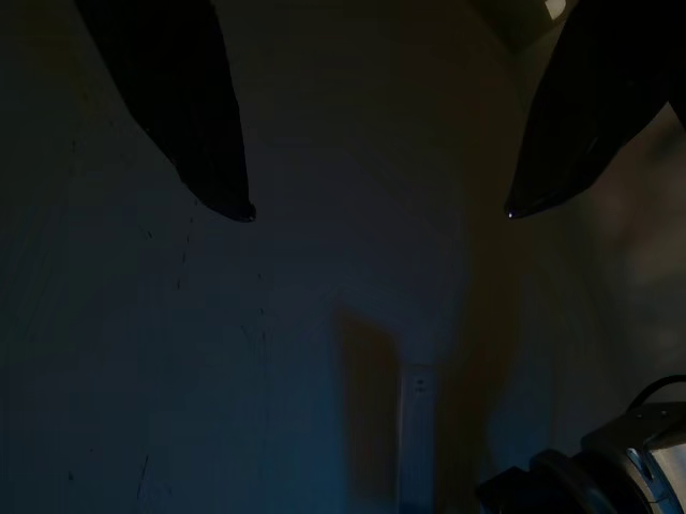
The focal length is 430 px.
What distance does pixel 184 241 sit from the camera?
22.3 centimetres

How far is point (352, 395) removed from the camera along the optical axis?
27.0cm

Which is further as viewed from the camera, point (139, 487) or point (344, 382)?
point (344, 382)

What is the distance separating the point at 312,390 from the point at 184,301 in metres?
0.092

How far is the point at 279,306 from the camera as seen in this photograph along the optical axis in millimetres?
253

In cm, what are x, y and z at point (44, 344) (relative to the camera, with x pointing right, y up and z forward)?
(-12.0, -3.2, 17.0)

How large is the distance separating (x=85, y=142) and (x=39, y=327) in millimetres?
92

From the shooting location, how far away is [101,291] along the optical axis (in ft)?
0.620

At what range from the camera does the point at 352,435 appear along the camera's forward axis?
0.261 metres

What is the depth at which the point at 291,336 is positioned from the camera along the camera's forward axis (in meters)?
0.252

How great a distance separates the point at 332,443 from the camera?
251mm

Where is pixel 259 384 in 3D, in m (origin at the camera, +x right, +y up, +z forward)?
(-0.045, -0.065, 0.229)

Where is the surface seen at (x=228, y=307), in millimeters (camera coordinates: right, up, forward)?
(-62, -23, 230)

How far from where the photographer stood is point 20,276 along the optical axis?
172mm

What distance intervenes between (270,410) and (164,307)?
7.9 centimetres

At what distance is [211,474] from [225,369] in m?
0.049

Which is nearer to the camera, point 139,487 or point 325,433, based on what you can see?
point 139,487

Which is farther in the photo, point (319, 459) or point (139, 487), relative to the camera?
point (319, 459)

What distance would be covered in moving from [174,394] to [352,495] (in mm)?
125

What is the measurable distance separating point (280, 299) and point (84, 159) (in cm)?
12.4

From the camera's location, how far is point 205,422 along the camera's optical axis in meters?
0.202
